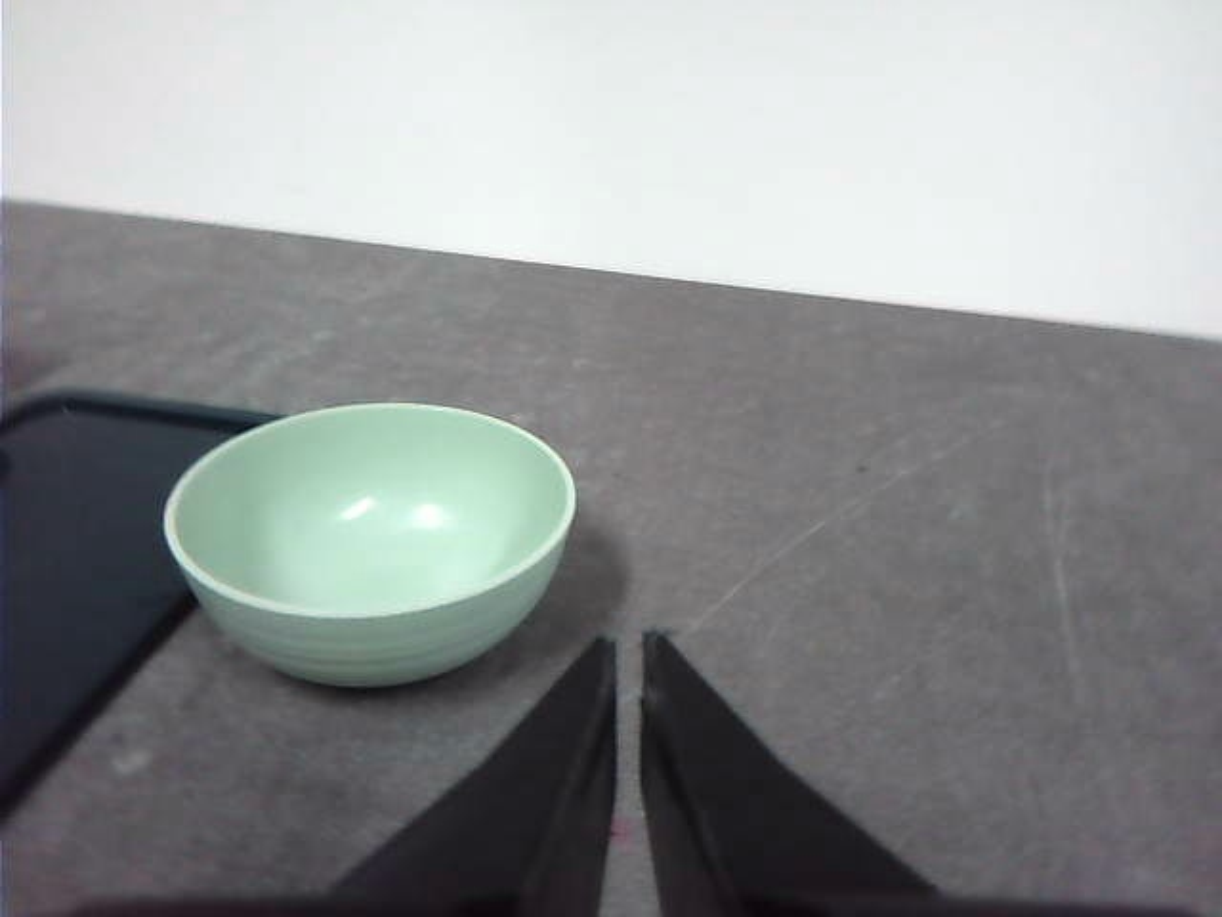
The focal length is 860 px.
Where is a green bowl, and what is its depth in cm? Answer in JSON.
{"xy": [373, 533], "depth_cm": 36.7}
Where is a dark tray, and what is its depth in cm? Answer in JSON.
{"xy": [67, 545], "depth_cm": 35.0}
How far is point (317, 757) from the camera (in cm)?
27.2
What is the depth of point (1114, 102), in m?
0.612
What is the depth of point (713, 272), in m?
0.708
